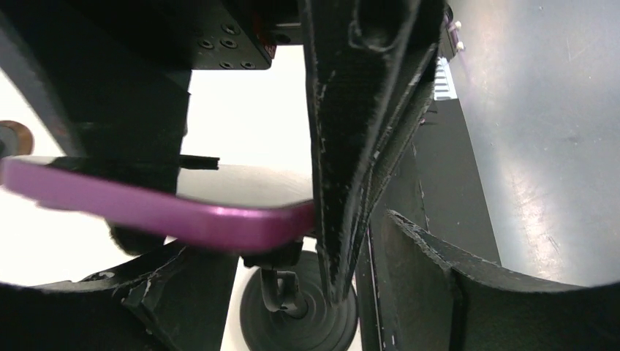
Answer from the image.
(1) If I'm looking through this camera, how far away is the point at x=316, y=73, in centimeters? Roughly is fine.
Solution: 6
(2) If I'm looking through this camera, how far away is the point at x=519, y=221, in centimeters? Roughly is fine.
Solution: 33
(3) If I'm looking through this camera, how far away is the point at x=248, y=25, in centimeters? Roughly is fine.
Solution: 10
